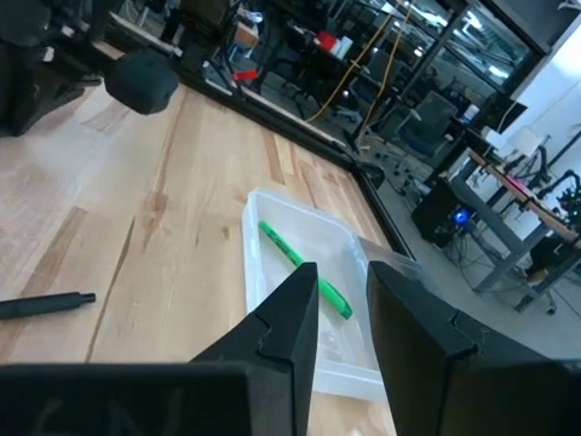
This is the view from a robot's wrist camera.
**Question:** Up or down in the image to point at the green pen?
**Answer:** Down

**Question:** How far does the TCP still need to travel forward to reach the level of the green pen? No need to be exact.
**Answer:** 23 centimetres

